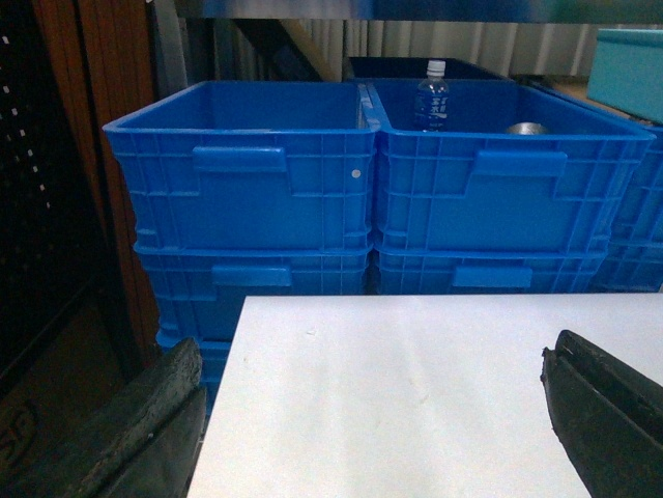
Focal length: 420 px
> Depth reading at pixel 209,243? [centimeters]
53.2 centimeters
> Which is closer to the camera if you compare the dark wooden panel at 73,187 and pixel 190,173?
Pixel 190,173
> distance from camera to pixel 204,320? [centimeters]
59.6 centimeters
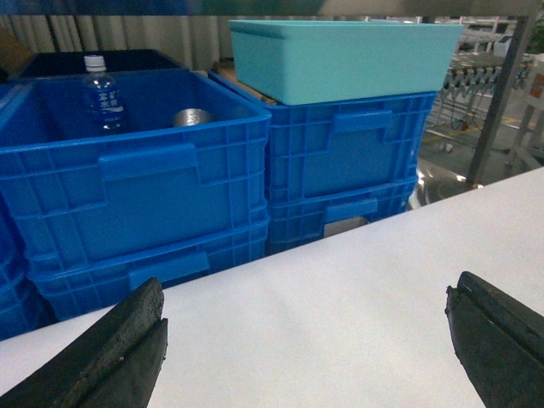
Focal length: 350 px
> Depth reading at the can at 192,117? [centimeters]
60.2 centimeters
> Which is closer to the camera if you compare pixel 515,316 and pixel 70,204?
Pixel 515,316
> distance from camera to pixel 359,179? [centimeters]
60.6 centimeters
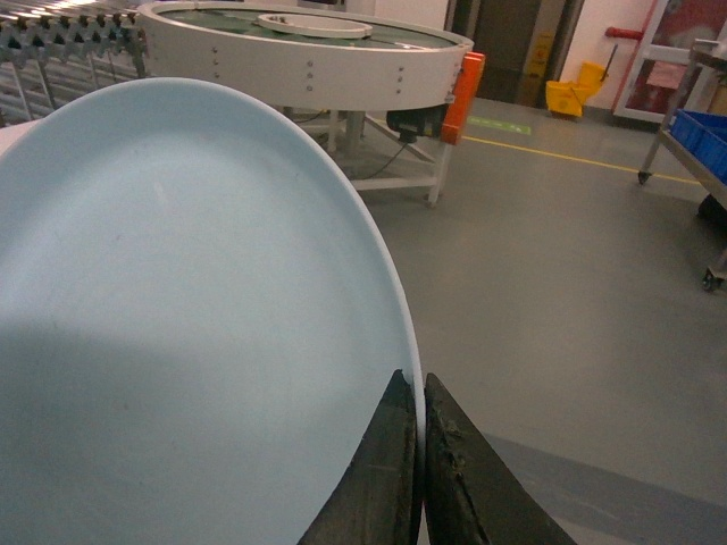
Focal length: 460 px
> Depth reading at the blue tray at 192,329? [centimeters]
13.0 centimeters
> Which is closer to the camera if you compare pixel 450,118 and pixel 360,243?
Pixel 360,243
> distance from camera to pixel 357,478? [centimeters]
6.8 centimeters
